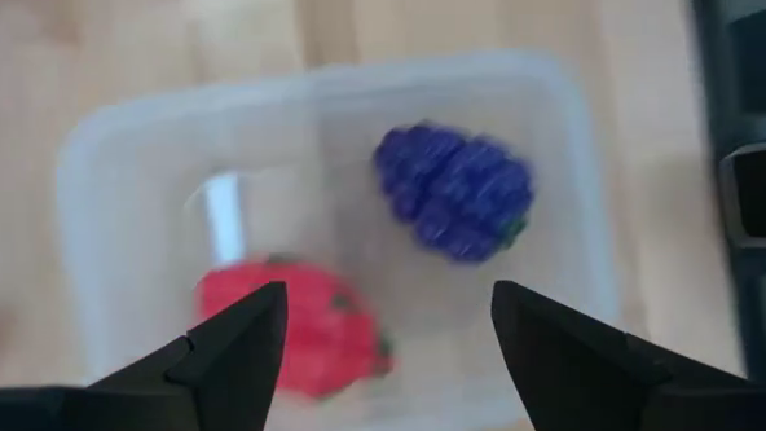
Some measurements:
- How would the gripper need to translate, in its own coordinates, for its tips to touch the dark purple berry at x=456, y=192?
- 2.4 cm right, 1.9 cm up, 4.3 cm forward
